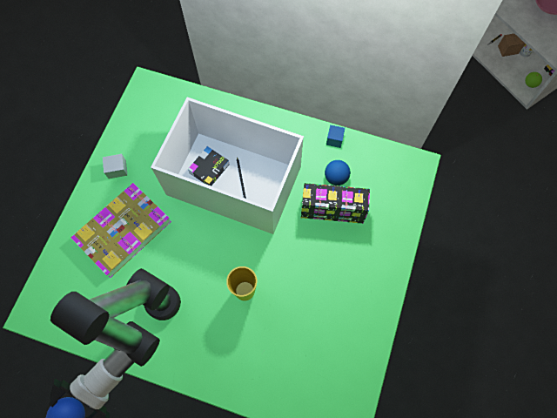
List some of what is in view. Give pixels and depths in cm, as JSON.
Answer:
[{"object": "cup", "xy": [242, 282], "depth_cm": 126.3}, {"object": "box", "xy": [335, 203], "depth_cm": 123.7}]

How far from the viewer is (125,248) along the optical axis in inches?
49.91

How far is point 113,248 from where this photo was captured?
4.160ft

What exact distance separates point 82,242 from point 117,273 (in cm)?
11.3

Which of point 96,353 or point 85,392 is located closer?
point 85,392

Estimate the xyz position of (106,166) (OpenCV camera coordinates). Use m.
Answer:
(-0.443, -0.109, 1.335)

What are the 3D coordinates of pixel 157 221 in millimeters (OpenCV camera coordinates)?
(-303, 31, 1292)

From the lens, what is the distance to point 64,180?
218.5 cm

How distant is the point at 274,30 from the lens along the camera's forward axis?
5.373 feet

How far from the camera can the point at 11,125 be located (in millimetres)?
2278

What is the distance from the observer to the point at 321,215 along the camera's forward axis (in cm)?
129.2

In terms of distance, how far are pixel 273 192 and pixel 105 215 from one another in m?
0.427

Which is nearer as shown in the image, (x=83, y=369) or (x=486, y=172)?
(x=83, y=369)

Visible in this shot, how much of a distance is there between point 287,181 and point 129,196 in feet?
1.355

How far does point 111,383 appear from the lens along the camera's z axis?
1022 mm

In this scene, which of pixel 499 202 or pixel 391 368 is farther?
pixel 499 202

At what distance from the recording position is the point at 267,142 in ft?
4.265

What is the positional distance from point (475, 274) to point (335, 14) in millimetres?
1158
